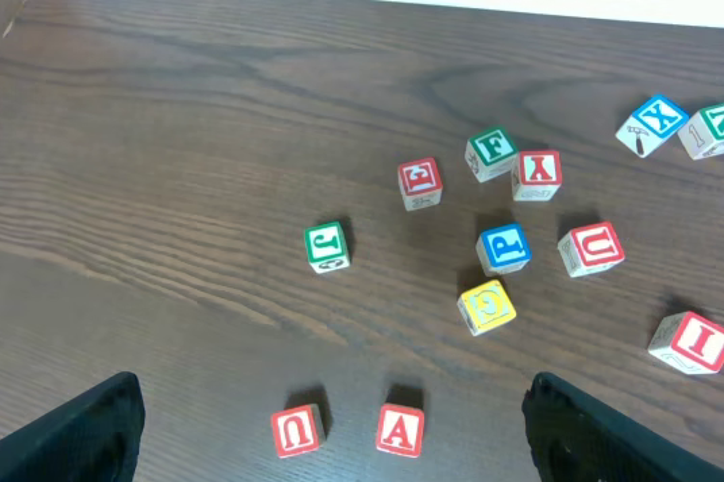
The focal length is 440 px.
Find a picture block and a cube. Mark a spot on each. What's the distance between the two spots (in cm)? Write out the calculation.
Picture block: at (422, 186), depth ≈ 35.4 cm
Cube: at (658, 119), depth ≈ 33.9 cm
Gap in the image plane ≈ 19.0 cm
Depth gap = 35.4 − 33.9 = 1.5 cm
Total distance = √(gap in the image plane² + depth gap²) = √(19.0² + 1.5²) = 19.1 cm
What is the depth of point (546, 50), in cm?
41.0
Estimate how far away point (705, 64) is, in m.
0.379
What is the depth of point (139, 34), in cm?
50.5
